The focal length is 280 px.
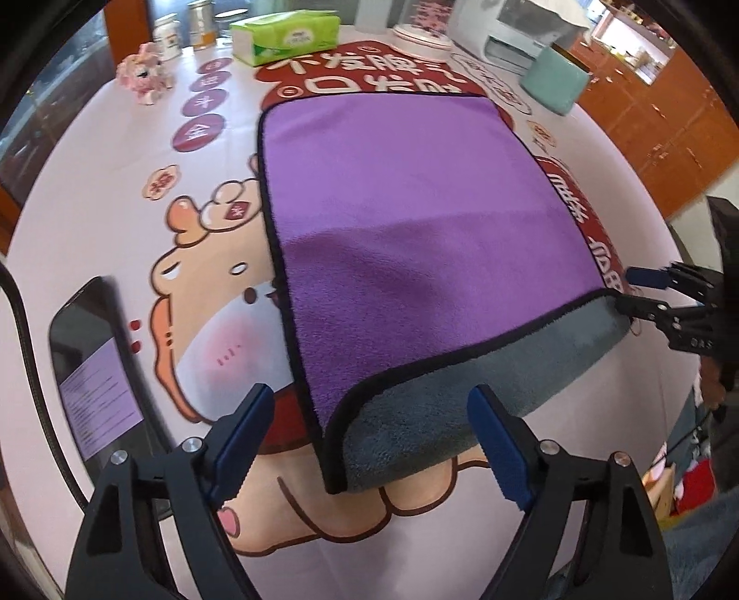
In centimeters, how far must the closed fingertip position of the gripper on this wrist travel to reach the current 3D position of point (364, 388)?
0.6

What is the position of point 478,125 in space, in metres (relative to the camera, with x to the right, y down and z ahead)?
(0.124, -0.210, 0.250)

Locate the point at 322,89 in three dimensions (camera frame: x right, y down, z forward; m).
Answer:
(-0.049, -0.246, 0.238)

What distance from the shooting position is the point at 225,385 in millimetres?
138

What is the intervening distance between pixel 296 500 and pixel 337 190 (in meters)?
0.20

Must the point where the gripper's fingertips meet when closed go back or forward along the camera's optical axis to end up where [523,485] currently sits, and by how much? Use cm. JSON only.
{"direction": "back", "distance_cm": 7.1}

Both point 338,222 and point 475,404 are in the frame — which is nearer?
point 475,404

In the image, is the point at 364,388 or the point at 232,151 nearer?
the point at 364,388

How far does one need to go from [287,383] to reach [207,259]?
0.306ft

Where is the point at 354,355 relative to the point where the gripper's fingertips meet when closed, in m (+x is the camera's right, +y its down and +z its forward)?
(-0.007, -0.012, 0.020)

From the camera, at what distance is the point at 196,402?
13.1cm

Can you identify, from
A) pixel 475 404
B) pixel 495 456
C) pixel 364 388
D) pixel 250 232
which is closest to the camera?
pixel 495 456

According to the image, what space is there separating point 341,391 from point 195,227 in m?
0.15

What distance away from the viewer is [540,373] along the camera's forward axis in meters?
0.15

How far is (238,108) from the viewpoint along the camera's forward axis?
0.21m

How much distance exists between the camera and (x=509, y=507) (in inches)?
5.44

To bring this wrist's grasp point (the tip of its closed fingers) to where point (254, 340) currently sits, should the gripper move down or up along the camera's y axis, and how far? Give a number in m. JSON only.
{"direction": "up", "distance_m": 0.019}

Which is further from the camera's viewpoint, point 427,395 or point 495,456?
point 427,395

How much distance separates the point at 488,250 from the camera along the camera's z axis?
19.0 cm

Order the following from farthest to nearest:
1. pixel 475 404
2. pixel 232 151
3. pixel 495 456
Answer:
pixel 232 151
pixel 475 404
pixel 495 456

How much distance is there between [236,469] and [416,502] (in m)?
0.11

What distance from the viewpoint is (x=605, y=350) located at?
0.18 m

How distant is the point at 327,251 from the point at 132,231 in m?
0.16

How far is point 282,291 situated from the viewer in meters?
0.16

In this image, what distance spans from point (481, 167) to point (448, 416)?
21.7cm

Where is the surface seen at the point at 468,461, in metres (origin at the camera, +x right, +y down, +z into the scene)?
(0.060, 0.089, 0.146)

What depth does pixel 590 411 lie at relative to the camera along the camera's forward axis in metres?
0.17
